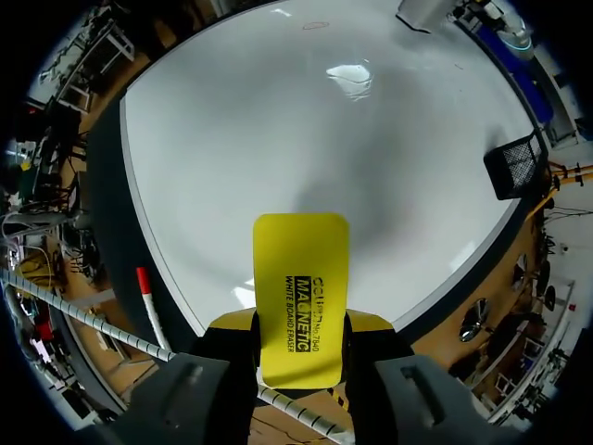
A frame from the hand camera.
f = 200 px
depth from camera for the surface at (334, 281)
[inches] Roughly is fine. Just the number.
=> 4
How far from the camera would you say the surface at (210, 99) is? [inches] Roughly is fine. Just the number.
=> 8
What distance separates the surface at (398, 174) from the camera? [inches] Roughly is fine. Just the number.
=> 7
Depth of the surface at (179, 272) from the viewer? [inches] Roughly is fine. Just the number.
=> 8
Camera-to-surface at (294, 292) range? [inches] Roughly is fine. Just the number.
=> 4
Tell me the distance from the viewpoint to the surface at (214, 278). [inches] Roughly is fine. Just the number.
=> 8
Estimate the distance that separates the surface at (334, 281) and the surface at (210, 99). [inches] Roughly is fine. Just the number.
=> 10
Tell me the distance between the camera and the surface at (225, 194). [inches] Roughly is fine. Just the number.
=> 8
